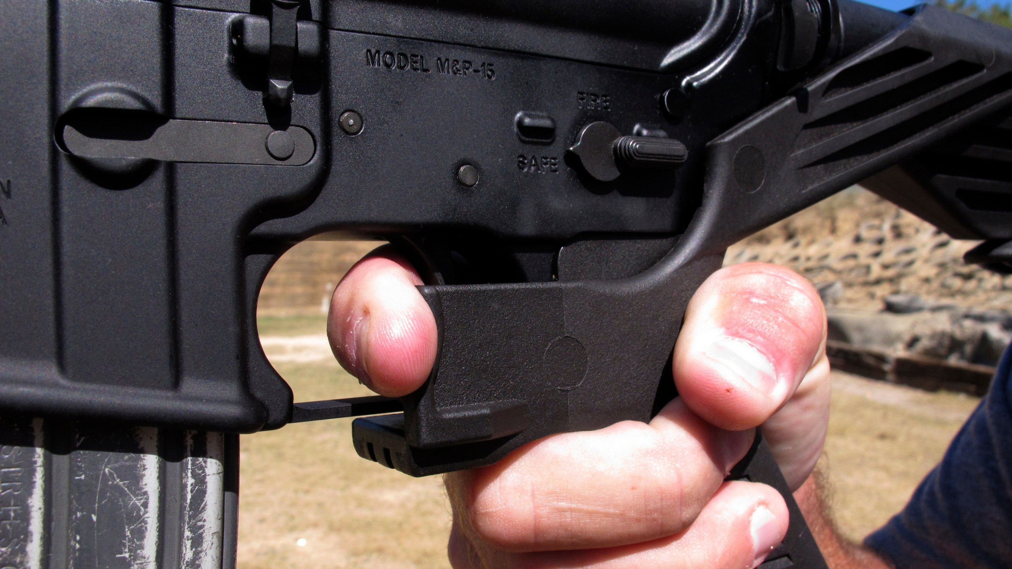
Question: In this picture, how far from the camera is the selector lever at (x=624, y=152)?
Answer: Around 16.7cm.

